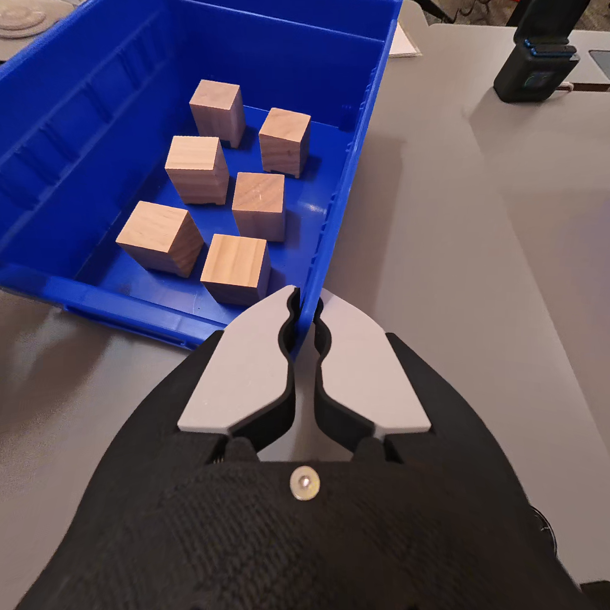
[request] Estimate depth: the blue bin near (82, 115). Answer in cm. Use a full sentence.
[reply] The depth of the blue bin near (82, 115) is 18.6 centimetres.
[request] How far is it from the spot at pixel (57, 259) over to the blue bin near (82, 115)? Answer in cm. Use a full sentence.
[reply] The blue bin near (82, 115) lies at a distance from the spot at pixel (57, 259) of about 10.6 centimetres.
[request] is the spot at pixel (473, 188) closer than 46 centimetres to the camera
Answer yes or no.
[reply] Yes.
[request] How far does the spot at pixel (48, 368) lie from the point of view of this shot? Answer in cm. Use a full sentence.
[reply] In this image, the depth of the spot at pixel (48, 368) is roughly 18.4 centimetres.
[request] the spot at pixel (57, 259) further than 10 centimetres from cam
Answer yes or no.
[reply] Yes.
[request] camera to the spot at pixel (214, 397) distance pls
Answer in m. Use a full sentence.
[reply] The spot at pixel (214, 397) sits 0.071 metres from the camera.
